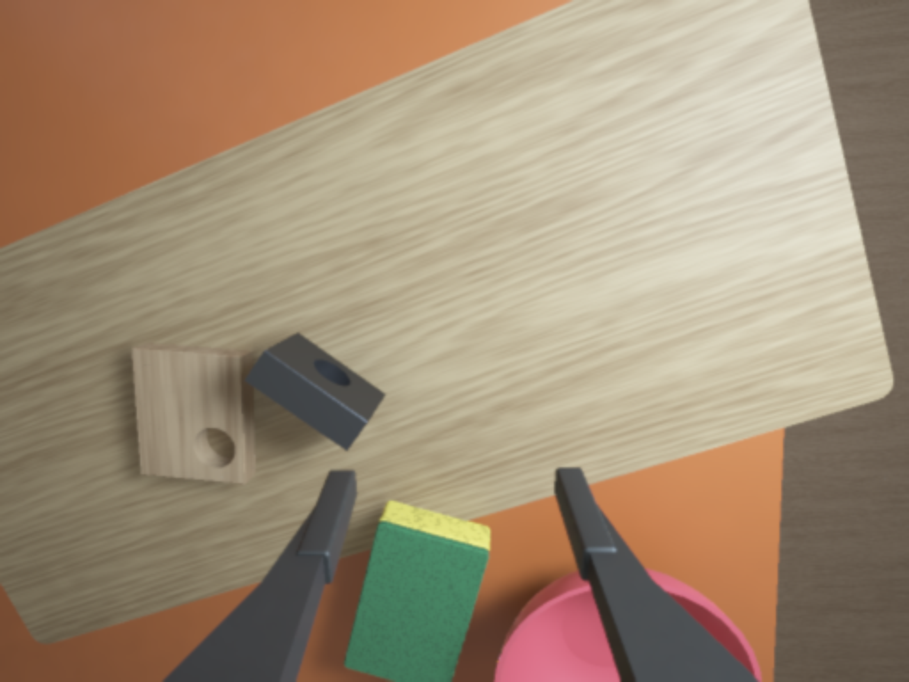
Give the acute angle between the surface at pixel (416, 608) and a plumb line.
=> 90°.
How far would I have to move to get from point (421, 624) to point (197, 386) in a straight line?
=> 19.8 cm.
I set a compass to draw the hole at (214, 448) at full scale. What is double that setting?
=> 2.7 cm.
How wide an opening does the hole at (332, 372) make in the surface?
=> 2.4 cm.
